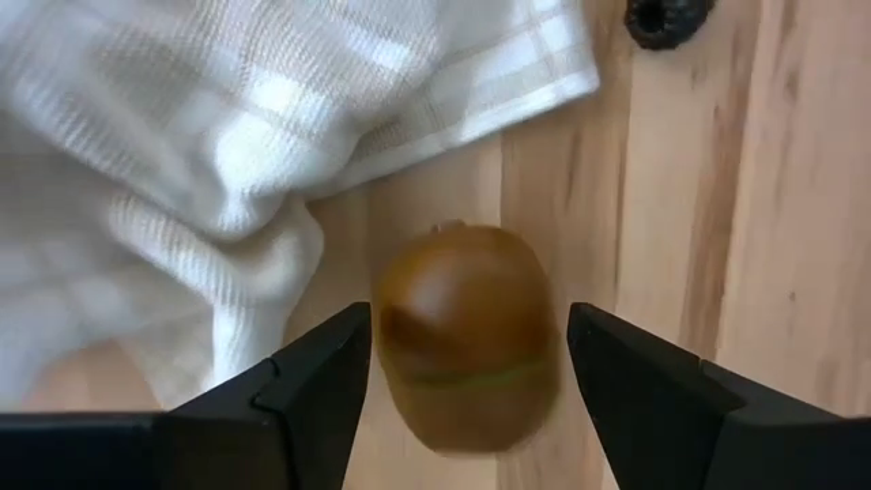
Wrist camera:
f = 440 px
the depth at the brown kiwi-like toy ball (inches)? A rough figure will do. 5 inches
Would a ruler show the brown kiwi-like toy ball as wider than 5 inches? no
